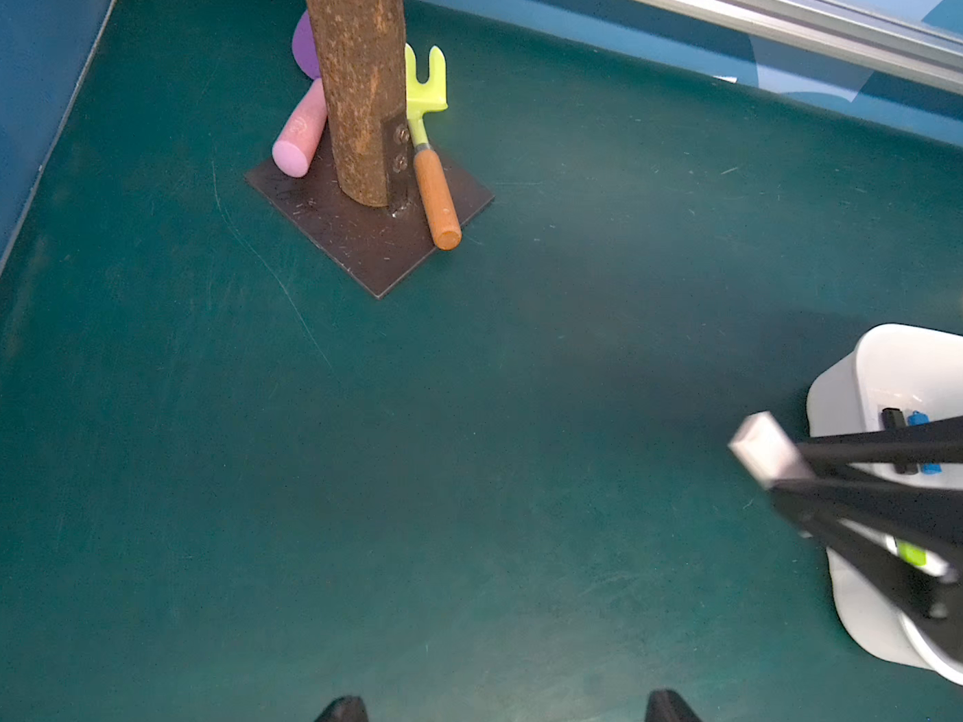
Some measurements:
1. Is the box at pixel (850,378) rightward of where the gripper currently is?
yep
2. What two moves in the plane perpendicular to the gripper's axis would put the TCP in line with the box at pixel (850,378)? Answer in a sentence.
Move the gripper 25.6 centimeters right and 4.1 centimeters down.
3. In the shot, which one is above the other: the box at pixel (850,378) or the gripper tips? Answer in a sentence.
The box at pixel (850,378) appears above the gripper tips in the shot.
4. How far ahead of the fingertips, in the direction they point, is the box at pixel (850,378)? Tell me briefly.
26.1 centimeters from the fingertips.
